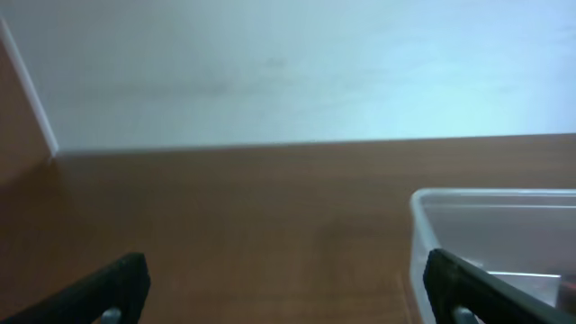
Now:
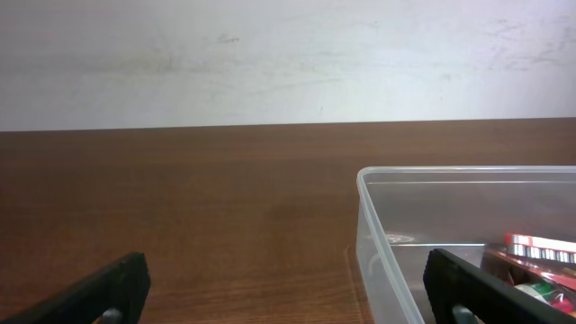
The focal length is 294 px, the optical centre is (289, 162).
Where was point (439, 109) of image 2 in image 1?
[496, 124]
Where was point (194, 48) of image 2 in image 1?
[245, 71]
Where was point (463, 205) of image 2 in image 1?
[533, 231]
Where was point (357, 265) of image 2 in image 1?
[412, 291]
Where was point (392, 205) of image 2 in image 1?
[450, 229]
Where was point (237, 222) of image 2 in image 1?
[286, 241]
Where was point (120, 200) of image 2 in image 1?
[177, 215]
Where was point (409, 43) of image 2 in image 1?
[461, 57]
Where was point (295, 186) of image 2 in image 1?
[343, 205]
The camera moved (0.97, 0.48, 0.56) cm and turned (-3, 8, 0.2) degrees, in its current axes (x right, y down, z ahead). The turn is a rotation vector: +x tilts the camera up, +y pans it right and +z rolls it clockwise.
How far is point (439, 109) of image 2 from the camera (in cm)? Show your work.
In image 1: (496, 124)
Lens distortion: small
Without the rotation = (496, 124) rotated by (3, -8, -0.2) degrees = (441, 111)
Shift in x = 441 − 439 = 2 px, too small to triangulate
Estimated depth ≈ 65.0 cm
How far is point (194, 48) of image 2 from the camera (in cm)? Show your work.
In image 1: (245, 71)
Lens distortion: small
Without the rotation = (245, 71) rotated by (3, -8, -0.2) degrees = (200, 51)
Shift in x = 200 − 194 = 6 px, too small to triangulate
Estimated depth ≈ 54.6 cm
